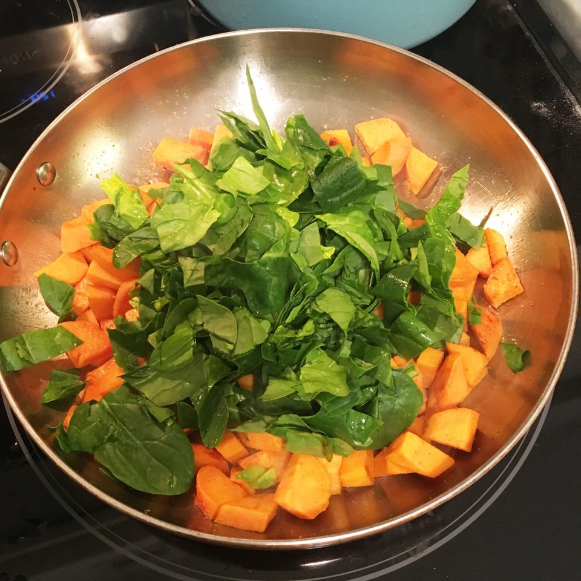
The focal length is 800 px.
**Which is at a greater distance from the camera, point (310, 10) or point (207, 430)?**
point (310, 10)

**Find out if the diced sweet potato at (419, 456) is farther than 35 inches from the camera
True or false?**
False

**What is the depth value of the spinach leaf at (133, 443) (inches)? Round it.**
16

**depth of point (464, 292)
Report lengths in inches. Round it.**
18

**What distance is point (310, 325) from the camera at (inches)? Round it.**
16

**What is the true 3D distance from the spinach leaf at (133, 443) to the diced sweet potato at (419, 456) (inches)? Round it.**
6

**Give me the direct distance from point (207, 430) to point (310, 325). Report lengths in inches. Round it.**
3

